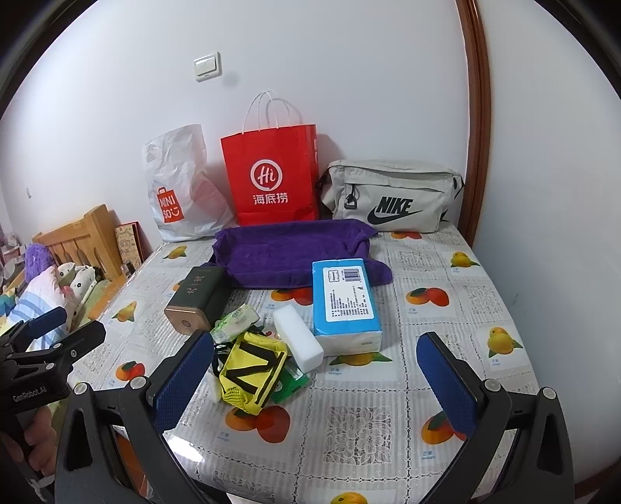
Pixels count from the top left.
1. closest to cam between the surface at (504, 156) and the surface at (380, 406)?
Between the surface at (504, 156) and the surface at (380, 406), the one closer to the camera is the surface at (380, 406).
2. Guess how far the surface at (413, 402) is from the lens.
The depth of the surface at (413, 402) is 0.250m.
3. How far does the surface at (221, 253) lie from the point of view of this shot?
Looking through the camera, the surface at (221, 253) is about 0.522m away.
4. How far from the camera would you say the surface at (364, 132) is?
Looking through the camera, the surface at (364, 132) is about 0.598m away.
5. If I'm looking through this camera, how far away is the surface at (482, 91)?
The surface at (482, 91) sits 0.427m from the camera.
